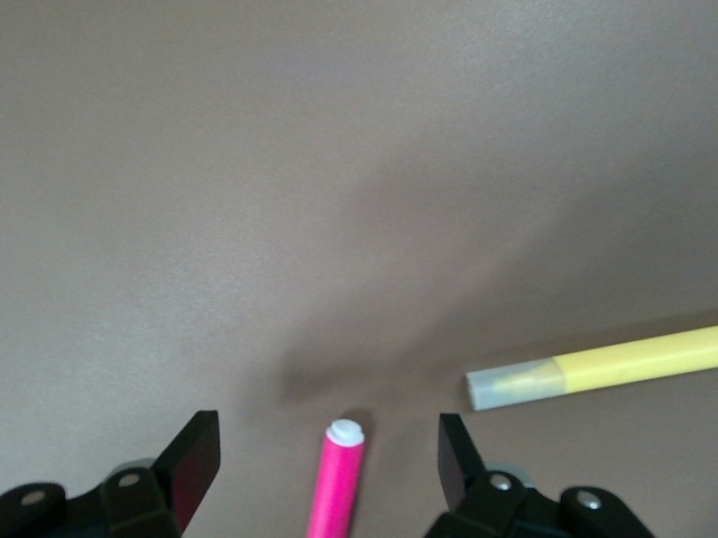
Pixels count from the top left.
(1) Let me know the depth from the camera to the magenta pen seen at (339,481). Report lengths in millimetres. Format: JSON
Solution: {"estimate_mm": 176}
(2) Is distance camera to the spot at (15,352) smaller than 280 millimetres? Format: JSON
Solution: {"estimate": true}
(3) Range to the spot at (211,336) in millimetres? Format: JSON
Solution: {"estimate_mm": 184}
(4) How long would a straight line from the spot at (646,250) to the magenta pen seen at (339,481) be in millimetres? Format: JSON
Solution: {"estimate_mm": 157}
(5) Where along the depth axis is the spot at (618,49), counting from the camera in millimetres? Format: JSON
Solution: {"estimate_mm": 172}
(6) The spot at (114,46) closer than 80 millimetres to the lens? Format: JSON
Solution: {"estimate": false}
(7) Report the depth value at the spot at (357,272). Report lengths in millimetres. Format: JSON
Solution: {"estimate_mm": 180}
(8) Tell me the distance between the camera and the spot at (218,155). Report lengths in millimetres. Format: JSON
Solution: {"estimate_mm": 179}
